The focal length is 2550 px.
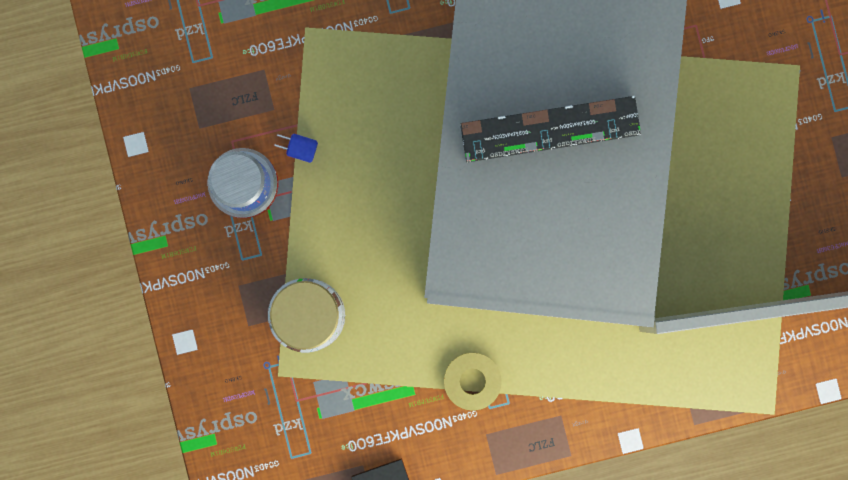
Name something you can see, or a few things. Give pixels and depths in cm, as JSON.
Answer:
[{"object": "can", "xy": [239, 181], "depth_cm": 298.2}]

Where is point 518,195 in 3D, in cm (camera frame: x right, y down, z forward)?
(10.7, -5.1, 289.7)

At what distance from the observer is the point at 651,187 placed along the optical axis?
289.7 centimetres

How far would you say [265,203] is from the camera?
310.3 centimetres

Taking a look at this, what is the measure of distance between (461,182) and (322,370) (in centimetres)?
36.6

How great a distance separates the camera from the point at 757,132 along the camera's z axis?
313.9cm

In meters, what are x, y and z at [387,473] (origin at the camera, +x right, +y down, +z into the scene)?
(-0.044, 0.284, 3.101)

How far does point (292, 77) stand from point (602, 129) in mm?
465

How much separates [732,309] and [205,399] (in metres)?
0.66

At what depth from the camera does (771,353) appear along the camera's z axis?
3132mm

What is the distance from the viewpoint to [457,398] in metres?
3.11

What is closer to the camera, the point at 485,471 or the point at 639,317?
the point at 639,317

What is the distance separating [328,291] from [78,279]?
1.17 metres

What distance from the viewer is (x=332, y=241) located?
3.13m

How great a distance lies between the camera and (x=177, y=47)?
314.3 cm

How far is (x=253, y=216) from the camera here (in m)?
3.12

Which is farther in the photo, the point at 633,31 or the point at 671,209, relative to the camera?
the point at 671,209
